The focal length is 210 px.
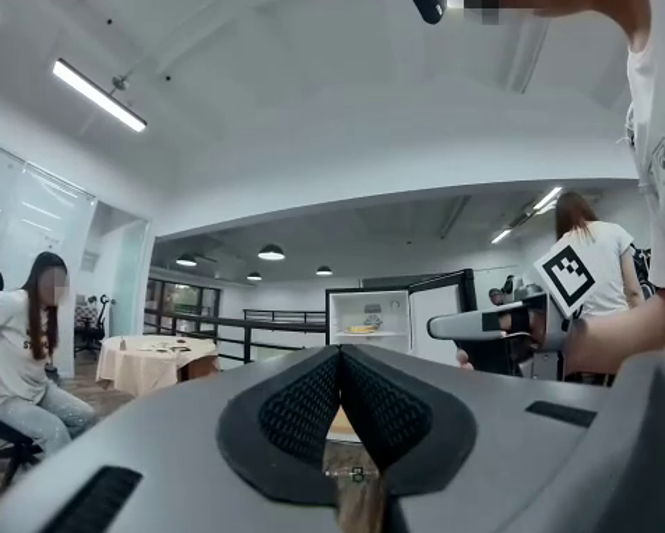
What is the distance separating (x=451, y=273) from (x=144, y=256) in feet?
12.118

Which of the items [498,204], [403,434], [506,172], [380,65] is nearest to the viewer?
[403,434]

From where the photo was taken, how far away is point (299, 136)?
2.286 m

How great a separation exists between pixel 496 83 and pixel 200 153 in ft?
14.504

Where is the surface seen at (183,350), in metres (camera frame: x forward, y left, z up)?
(1.454, 1.174, -0.689)

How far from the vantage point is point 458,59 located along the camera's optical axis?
4.801 ft

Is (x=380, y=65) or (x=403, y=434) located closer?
(x=403, y=434)

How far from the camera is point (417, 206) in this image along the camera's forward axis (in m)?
3.785

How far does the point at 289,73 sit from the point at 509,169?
2.652m

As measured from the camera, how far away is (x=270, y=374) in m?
0.080

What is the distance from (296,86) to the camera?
2073 millimetres

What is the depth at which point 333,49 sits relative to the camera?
1625mm

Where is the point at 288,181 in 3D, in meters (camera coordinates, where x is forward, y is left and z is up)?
(2.189, 0.493, 0.936)

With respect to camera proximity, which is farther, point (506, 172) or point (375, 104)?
point (375, 104)

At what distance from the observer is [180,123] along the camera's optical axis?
7.538 feet

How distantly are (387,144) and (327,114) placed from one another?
940 mm

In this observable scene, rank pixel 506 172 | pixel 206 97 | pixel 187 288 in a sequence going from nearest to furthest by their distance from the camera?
pixel 506 172 < pixel 206 97 < pixel 187 288

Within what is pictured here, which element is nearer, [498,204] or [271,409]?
[271,409]

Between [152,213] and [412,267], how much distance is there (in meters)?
5.461

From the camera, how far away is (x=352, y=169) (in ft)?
6.480

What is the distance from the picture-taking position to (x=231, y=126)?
8.506ft

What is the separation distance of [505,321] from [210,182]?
11.015ft

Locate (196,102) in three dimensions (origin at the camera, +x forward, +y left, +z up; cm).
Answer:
(206.9, 187.3, 214.8)
